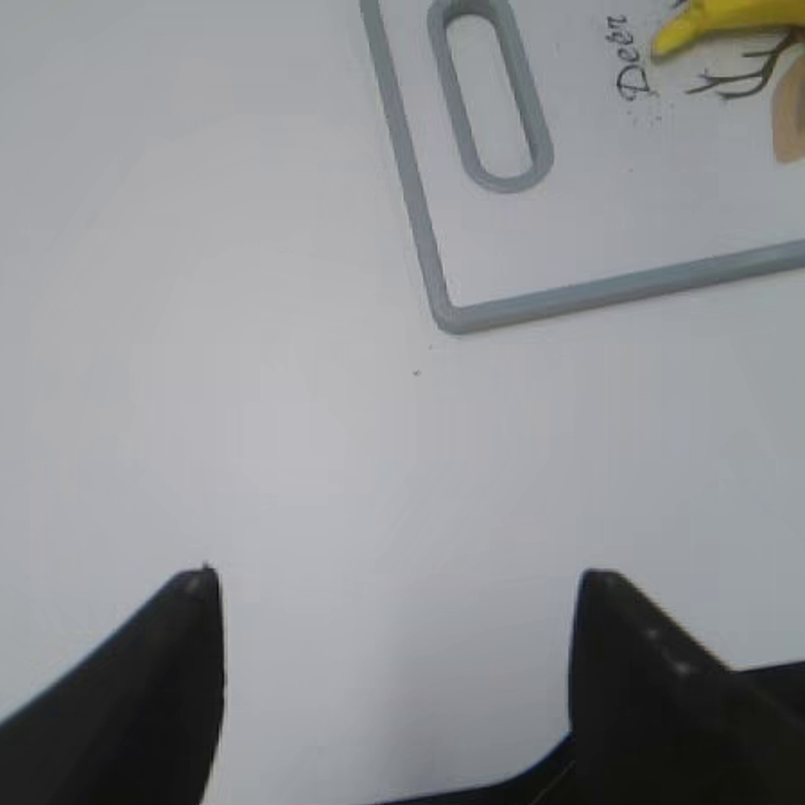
the board at 608,296 horizontal side vs hand	Right.
remaining TCP advance to the board at 608,296	0.256 m.
